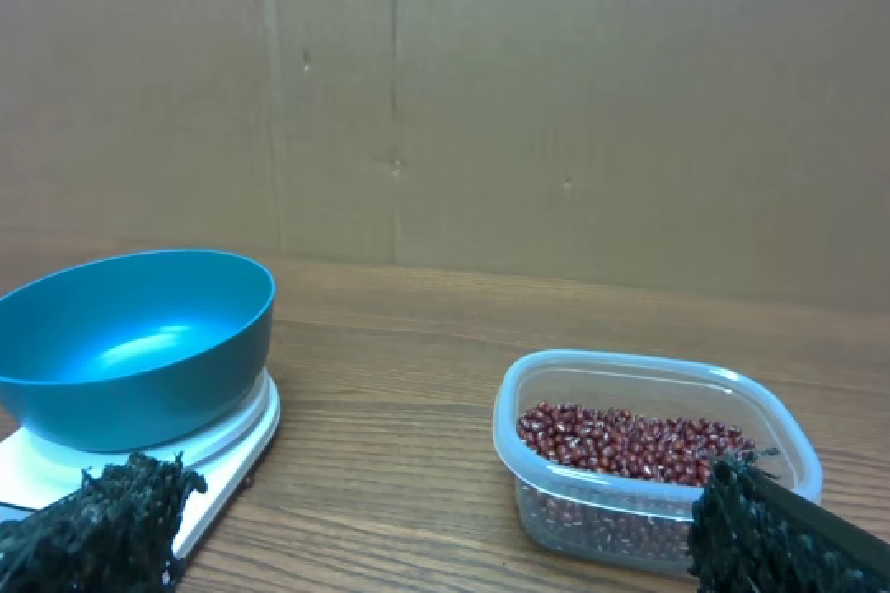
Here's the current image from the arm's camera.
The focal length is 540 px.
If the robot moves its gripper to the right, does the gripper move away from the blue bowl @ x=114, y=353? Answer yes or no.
Yes

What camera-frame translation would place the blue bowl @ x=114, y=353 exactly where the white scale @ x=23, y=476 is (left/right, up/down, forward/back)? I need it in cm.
0.6 to the left, then 6.2 down, then 7.4 back

